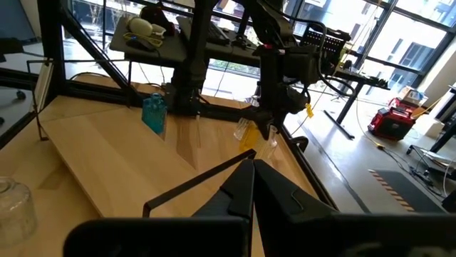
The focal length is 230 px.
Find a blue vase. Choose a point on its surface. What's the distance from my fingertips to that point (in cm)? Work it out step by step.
Where the fingertips would meet: pixel (254, 168), depth ≈ 10.9 cm
Blue vase: pixel (154, 106), depth ≈ 61.8 cm
Ahead = object depth − fingertip depth = 61.8 − 10.9 = 50.9 cm
Right of the fingertips ≈ -22.0 cm
Down from the fingertips ≈ -7.9 cm
Straight-line distance = √(ahead² + right² + down²) = √(50.9² + (-22.0)² + (-7.9)²) = 56.0 cm
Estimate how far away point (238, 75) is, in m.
3.66
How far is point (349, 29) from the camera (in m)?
3.74
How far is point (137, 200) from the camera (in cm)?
40.2
